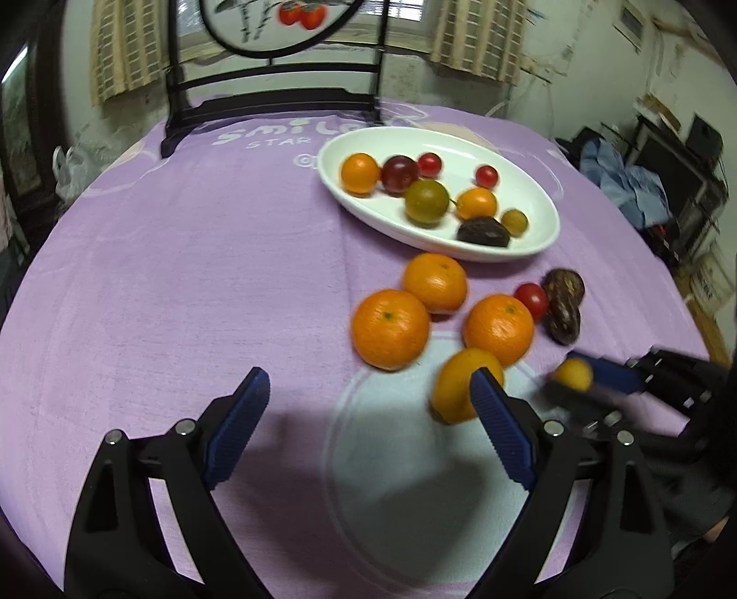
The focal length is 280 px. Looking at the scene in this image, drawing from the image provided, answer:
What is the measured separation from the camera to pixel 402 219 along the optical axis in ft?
0.79

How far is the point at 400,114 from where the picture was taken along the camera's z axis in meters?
0.44

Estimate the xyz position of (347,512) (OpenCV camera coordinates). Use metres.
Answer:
(-0.010, 0.105, 0.105)

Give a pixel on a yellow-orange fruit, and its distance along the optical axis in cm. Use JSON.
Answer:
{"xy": [454, 392], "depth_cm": 12.8}

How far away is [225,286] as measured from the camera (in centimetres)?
17.9

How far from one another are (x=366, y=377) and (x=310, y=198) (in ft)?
0.57

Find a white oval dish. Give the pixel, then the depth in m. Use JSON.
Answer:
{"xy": [544, 208], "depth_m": 0.259}

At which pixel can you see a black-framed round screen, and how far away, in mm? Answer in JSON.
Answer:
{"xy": [277, 92], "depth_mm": 357}

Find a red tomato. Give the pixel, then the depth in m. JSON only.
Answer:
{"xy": [531, 300], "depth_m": 0.177}

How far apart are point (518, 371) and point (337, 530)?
0.474ft

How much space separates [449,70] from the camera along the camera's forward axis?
798mm

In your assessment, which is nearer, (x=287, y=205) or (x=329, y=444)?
(x=329, y=444)

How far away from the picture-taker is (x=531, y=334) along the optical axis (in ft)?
0.49

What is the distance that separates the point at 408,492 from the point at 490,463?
0.161 feet

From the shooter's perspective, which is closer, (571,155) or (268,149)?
(268,149)

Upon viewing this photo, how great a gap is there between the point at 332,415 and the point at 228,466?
0.251 feet

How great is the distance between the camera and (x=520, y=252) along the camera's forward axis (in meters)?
0.18

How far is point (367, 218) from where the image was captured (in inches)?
7.87

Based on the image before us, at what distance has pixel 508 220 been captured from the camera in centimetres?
23.4

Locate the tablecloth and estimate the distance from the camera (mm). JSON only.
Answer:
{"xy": [184, 277], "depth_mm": 180}

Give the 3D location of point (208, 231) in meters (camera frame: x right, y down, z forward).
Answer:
(-0.136, -0.053, 0.212)

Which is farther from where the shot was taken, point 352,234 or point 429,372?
point 352,234
